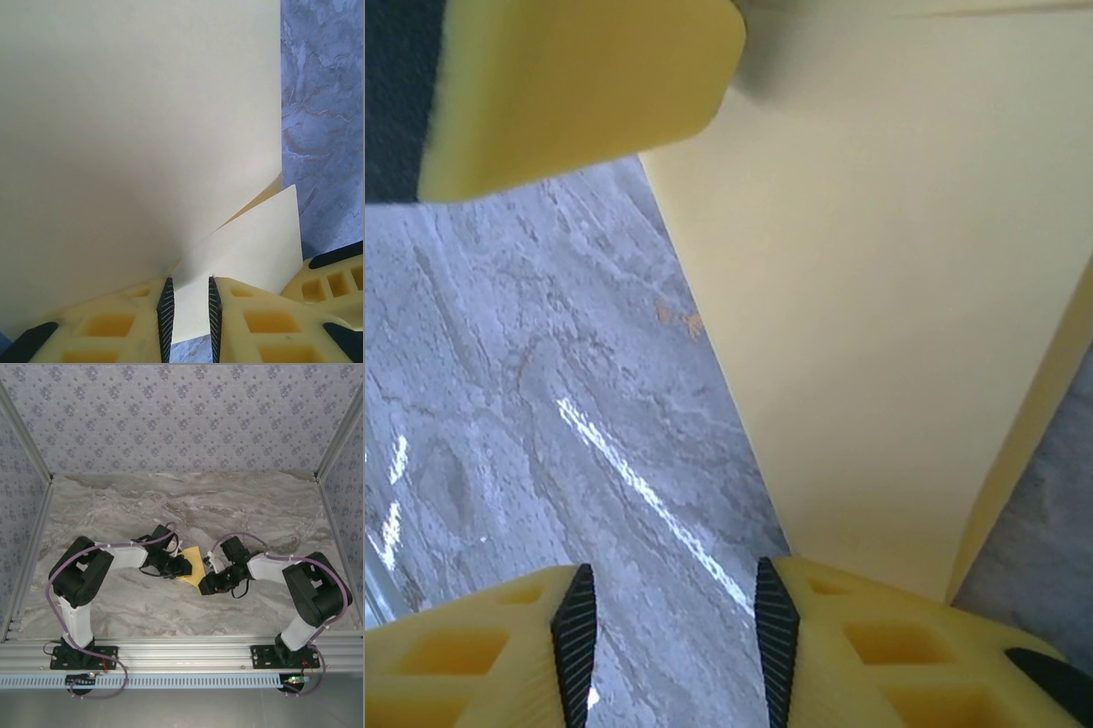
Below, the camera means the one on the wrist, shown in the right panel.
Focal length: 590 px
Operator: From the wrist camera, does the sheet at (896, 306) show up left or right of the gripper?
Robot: Right
